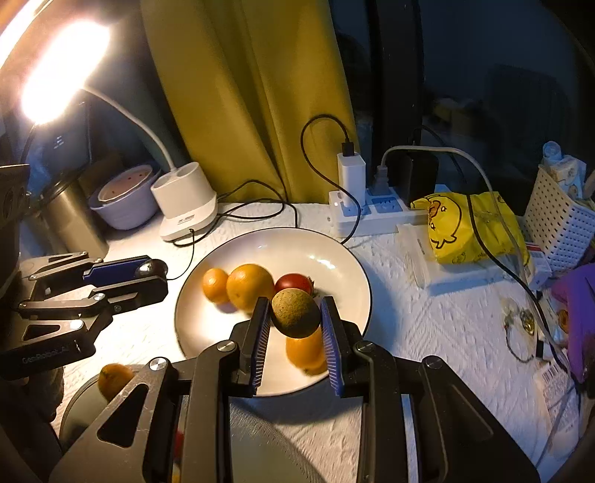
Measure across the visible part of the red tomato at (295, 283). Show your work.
Actual span ≈ 3.2 cm
Edges: (276, 282), (313, 285)
Span in the image = √((313 - 276)² + (285 - 282)²) = 37 px
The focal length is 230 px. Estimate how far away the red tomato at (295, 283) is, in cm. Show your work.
Depth = focal length × actual span / span in the image = 230 × 3.2 / 37 = 19.9 cm
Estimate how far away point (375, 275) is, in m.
0.225
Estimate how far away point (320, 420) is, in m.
0.133
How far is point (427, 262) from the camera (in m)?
0.204
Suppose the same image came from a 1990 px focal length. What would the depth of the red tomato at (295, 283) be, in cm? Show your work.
Depth = focal length × actual span / span in the image = 1990 × 3.2 / 37 = 172.1 cm
